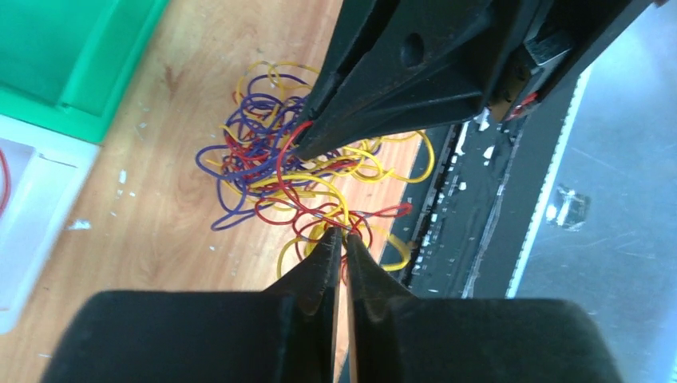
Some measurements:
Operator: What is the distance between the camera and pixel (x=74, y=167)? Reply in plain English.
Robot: The distance between the lens and pixel (x=74, y=167) is 7.8 in.
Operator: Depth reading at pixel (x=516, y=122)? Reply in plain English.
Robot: The z-distance from the camera to pixel (x=516, y=122) is 13.5 in.
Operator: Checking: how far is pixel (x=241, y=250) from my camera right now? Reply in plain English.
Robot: From the look of it, pixel (x=241, y=250) is 10.6 in from the camera.
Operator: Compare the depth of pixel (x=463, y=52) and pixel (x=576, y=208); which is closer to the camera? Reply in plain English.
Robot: Between pixel (x=463, y=52) and pixel (x=576, y=208), the one that comes first in depth is pixel (x=463, y=52).
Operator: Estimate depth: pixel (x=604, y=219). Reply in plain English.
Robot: Pixel (x=604, y=219) is at a depth of 15.8 in.
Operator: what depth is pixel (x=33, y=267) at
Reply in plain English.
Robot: Looking through the camera, pixel (x=33, y=267) is about 7.8 in away.
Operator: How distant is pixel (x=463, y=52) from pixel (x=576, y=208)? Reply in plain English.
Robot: Measured in 3D, the distance from pixel (x=576, y=208) to pixel (x=463, y=52) is 13.8 in.
